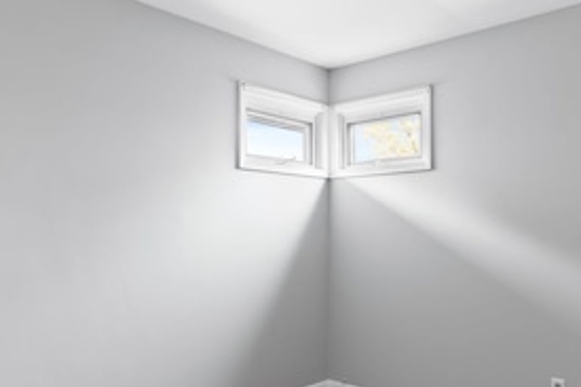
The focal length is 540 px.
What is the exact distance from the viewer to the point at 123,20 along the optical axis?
2.99 meters

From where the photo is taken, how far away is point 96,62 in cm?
287

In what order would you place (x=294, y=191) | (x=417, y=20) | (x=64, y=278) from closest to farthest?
(x=64, y=278), (x=417, y=20), (x=294, y=191)

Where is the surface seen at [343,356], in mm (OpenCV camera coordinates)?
(408, 1218, 3903)

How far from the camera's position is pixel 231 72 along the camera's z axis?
3503 mm

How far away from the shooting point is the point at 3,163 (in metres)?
2.53

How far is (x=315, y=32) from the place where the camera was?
11.4 feet

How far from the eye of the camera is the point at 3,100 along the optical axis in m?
2.55

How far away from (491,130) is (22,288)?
2.67m

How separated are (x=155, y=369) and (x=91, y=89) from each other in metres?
1.52

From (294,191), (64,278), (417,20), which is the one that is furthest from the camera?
(294,191)

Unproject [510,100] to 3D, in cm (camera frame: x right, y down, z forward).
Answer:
(132, -54, 314)

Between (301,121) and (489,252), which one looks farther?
(301,121)

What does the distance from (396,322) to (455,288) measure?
1.70ft

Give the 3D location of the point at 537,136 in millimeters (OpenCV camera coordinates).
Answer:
(1424, -319, 3001)

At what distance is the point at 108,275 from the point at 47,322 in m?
0.36

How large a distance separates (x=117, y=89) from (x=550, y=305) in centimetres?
263

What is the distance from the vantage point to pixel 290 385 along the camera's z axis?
3.71 metres

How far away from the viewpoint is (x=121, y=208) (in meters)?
2.92

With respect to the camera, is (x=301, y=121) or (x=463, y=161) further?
(x=301, y=121)

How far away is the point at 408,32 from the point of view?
11.2 feet

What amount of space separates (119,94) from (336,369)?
243 cm

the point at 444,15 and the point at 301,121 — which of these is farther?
the point at 301,121
